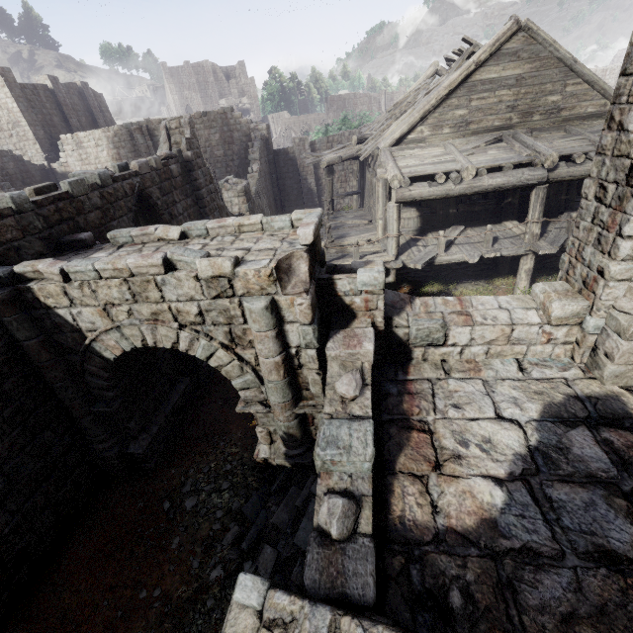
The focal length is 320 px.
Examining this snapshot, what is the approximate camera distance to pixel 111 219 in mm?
8352

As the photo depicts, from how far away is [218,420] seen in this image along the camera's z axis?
860 cm

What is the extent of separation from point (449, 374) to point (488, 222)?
29.5 ft

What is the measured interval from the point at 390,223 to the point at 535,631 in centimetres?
973

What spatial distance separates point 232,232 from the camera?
245 inches

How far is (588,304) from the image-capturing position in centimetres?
532

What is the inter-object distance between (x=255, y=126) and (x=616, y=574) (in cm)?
2908

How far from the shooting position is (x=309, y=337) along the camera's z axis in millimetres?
5070

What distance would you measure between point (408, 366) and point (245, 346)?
3.23 meters

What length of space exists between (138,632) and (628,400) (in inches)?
336

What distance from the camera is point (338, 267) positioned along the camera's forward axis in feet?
21.3

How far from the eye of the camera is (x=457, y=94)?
10.8m

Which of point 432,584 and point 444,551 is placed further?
point 444,551

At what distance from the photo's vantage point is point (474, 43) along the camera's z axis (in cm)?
1383

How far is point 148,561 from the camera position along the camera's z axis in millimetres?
5824

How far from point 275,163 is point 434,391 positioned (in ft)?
87.5

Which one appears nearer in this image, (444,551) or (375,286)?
(444,551)

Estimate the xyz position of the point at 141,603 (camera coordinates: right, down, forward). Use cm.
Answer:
(-291, 479, 527)

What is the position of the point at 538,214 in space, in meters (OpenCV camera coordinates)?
(7.08, -3.26, 10.09)

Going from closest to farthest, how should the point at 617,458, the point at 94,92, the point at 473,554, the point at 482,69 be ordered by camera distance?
the point at 473,554
the point at 617,458
the point at 482,69
the point at 94,92

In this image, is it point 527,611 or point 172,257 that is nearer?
point 527,611

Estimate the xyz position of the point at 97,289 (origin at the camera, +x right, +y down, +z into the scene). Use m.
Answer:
(-3.56, -0.44, 5.14)

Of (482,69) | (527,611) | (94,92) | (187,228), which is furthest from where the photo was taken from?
(94,92)
